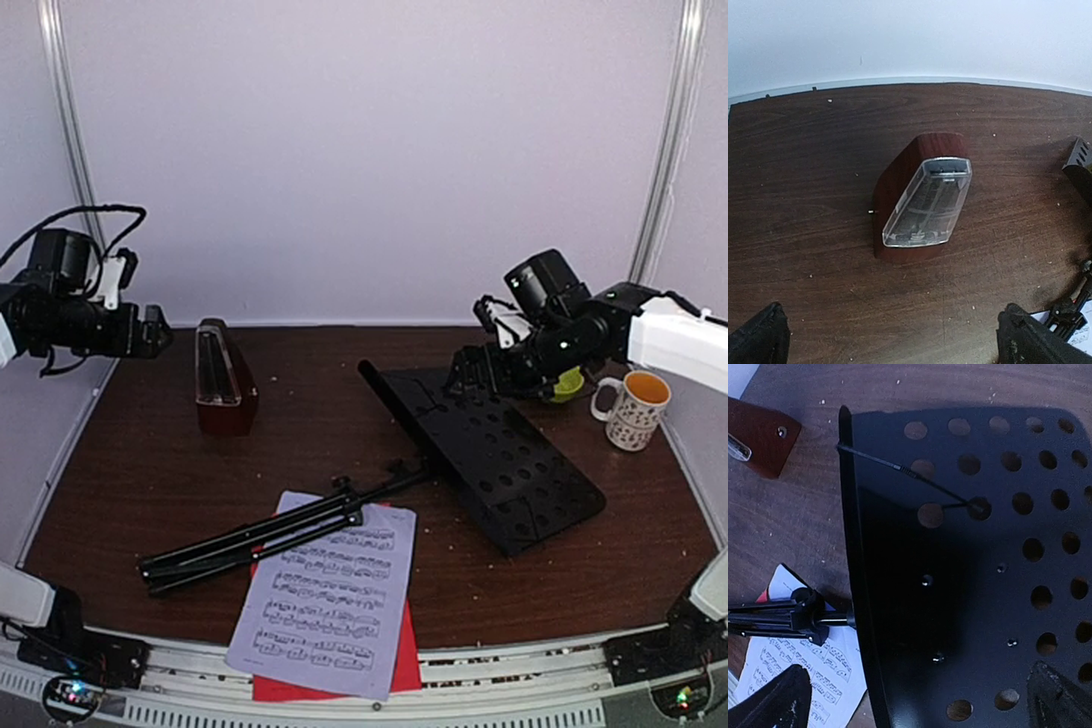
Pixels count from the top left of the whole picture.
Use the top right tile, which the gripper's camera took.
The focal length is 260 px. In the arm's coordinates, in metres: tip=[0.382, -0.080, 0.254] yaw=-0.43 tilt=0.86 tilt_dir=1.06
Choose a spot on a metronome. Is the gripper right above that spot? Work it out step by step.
Metronome: at (923, 199)
Where the gripper would land: (875, 307)
Offset right in the picture ~ 0.031 m
Offset up in the picture ~ 0.087 m
Picture right, in the arm's axes = (cos(yaw), sin(yaw)) = (cos(-0.43), sin(-0.43)) = (0.909, -0.417)
Picture up, in the arm's axes = (-sin(yaw), cos(yaw)) = (0.417, 0.909)
Move = offset right * picture right + offset up * picture up = 0.031 * (0.909, -0.417) + 0.087 * (0.417, 0.909) = (0.064, 0.066) m
New position = tip + move = (0.382, -0.080) + (0.064, 0.066) = (0.446, -0.014) m
Distance to move = sqrt(0.064**2 + 0.066**2) = 0.092 m
Lined up (within 0.02 m)? 0.092 >= 0.02, so no
